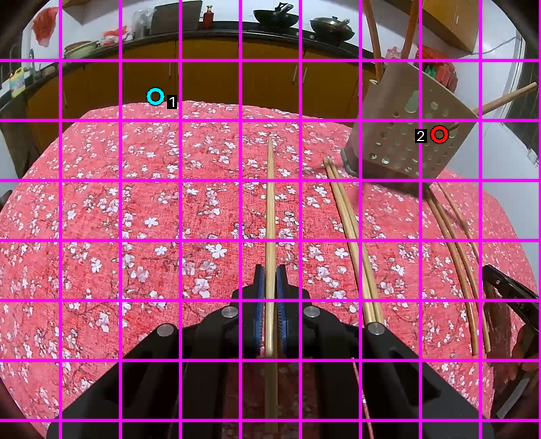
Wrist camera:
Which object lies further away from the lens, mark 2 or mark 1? Mark 1
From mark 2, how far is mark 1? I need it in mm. Around 1474 mm
